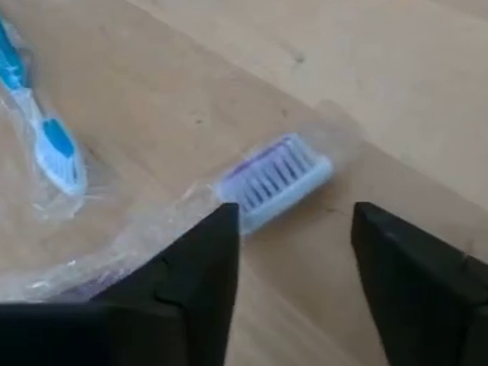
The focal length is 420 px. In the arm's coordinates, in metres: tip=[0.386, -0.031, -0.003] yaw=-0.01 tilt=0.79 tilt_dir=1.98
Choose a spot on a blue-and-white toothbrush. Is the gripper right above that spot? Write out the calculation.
Blue-and-white toothbrush: pixel (16, 75)
Spot straight below the gripper: (301, 221)
Error right in the picture ~ -0.116 m
Error up in the picture ~ 0.065 m
Picture right, in the arm's axes = (cos(yaw), sin(yaw)) = (cos(-0.01), sin(-0.01)) = (1.000, -0.010)
Picture up, in the arm's axes = (-sin(yaw), cos(yaw)) = (0.010, 1.000)
Move = error right * picture right + error up * picture up = -0.116 * (1.000, -0.010) + 0.065 * (0.010, 1.000) = (-0.115, 0.066) m
New position = tip + move = (0.386, -0.031) + (-0.115, 0.066) = (0.271, 0.035) m
Length of the move = sqrt((-0.115)**2 + 0.066**2) = 0.133 m
Lined up (within 0.02 m)? 0.133 >= 0.02, so no
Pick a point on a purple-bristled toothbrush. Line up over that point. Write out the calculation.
Purple-bristled toothbrush: pixel (275, 175)
Spot straight below the gripper: (301, 221)
Error right in the picture ~ -0.006 m
Error up in the picture ~ 0.013 m
Picture right, in the arm's axes = (cos(yaw), sin(yaw)) = (cos(-0.01), sin(-0.01)) = (1.000, -0.010)
Picture up, in the arm's axes = (-sin(yaw), cos(yaw)) = (0.010, 1.000)
Move = error right * picture right + error up * picture up = -0.006 * (1.000, -0.010) + 0.013 * (0.010, 1.000) = (-0.006, 0.013) m
New position = tip + move = (0.386, -0.031) + (-0.006, 0.013) = (0.380, -0.018) m
Length of the move = sqrt((-0.006)**2 + 0.013**2) = 0.014 m
Lined up before the move (within 0.02 m)? 0.014 < 0.02, so yes
